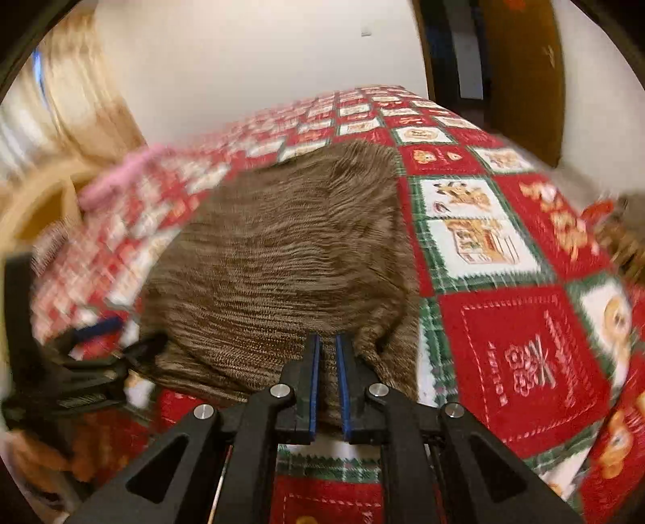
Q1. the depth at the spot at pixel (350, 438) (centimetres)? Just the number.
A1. 6.2

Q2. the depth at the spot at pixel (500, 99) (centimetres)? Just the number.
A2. 143.1

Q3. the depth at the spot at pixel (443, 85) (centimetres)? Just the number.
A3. 237.5

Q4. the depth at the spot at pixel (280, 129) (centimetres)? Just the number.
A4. 53.4

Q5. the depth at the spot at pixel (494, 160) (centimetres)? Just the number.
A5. 22.7

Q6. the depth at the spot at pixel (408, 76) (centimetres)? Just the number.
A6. 146.9

